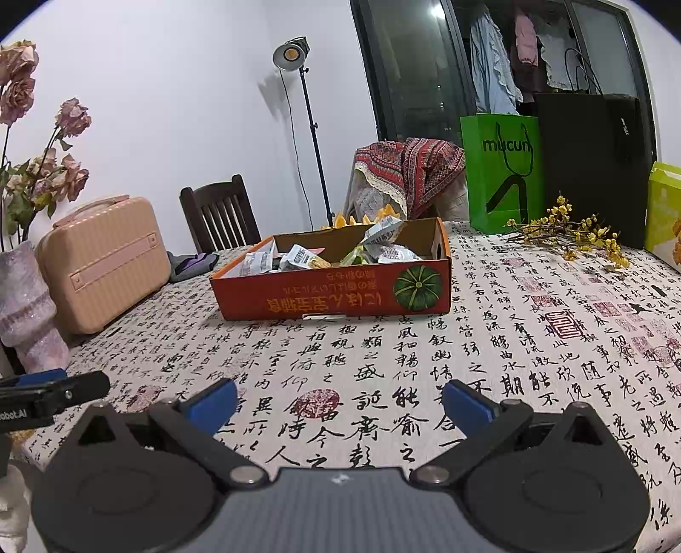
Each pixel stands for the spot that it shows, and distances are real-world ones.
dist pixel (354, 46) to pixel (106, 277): 79.7 in
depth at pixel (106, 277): 20.6 in
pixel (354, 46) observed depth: 61.0 in
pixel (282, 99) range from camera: 67.3 in
